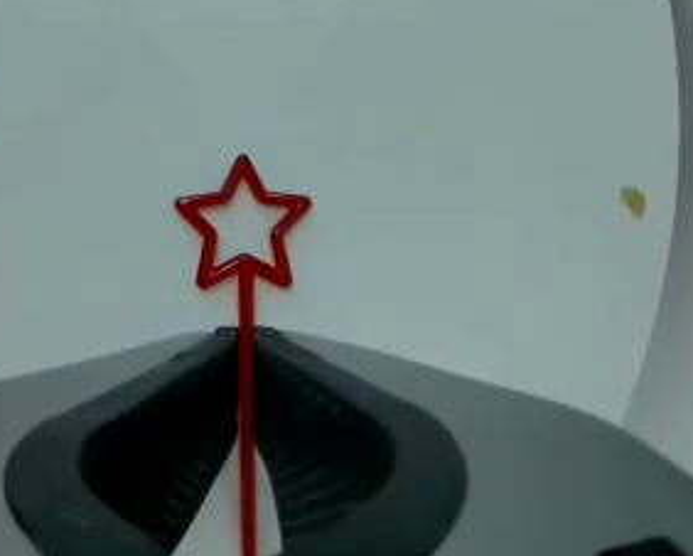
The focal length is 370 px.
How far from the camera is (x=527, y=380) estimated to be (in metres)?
0.152

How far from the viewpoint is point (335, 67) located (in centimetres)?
13.6

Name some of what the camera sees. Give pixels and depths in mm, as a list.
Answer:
- red star stick (244, 222): 123 mm

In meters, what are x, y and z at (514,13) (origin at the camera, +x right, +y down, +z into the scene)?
(0.102, -0.133, 0.168)

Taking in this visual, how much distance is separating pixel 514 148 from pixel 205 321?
14.3 cm

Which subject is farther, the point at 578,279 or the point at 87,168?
the point at 578,279

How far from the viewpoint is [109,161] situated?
0.110 m

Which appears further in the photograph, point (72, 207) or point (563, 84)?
point (563, 84)

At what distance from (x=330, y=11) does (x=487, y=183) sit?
0.335ft

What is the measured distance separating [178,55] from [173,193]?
60mm

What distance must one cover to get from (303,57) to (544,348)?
0.153 metres

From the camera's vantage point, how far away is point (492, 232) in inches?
5.89

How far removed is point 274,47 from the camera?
129mm

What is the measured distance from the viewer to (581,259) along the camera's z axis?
0.534ft

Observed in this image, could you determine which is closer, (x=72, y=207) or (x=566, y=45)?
(x=72, y=207)

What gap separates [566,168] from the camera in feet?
0.539

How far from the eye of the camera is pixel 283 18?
0.132 m

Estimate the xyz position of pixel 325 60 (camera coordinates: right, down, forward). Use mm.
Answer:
(-5, -88, 135)
